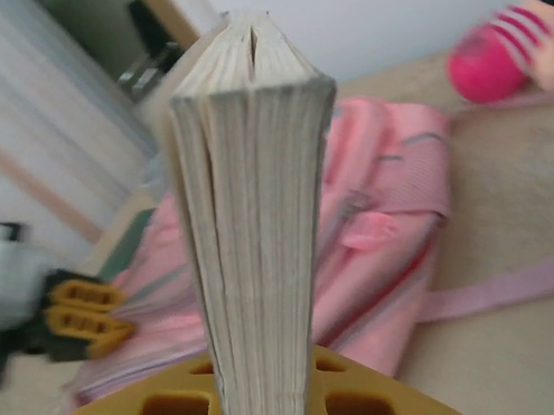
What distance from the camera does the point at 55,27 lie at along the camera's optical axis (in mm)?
811

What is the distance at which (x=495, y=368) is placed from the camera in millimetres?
276

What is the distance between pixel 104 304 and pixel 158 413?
0.900 feet

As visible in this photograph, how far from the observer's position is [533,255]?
1.016 feet

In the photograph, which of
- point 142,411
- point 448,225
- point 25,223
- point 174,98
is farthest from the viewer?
point 25,223

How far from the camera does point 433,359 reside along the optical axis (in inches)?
11.89

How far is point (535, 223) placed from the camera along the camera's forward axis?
325 millimetres

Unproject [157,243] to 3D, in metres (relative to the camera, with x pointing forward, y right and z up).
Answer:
(0.508, -0.140, -0.042)

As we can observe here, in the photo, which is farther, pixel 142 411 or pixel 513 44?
pixel 513 44

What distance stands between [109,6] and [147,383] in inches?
127.60

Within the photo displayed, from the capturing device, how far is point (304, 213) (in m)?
0.047

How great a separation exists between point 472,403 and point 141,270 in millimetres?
341

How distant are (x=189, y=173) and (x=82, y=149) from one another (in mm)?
891

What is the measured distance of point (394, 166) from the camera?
38.1 cm

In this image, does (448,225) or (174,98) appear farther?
(448,225)

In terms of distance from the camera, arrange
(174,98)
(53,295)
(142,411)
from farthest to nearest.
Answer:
(53,295) > (142,411) > (174,98)

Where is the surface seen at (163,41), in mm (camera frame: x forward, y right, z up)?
(2696, -701, 1026)

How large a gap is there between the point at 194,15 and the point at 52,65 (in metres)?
0.298

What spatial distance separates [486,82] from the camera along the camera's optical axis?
0.390m

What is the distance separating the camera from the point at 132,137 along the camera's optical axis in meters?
0.921

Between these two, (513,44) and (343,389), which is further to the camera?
(513,44)

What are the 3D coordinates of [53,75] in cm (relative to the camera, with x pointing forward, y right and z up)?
(81.3, -42.2, 24.9)

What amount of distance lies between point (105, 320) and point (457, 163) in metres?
0.331
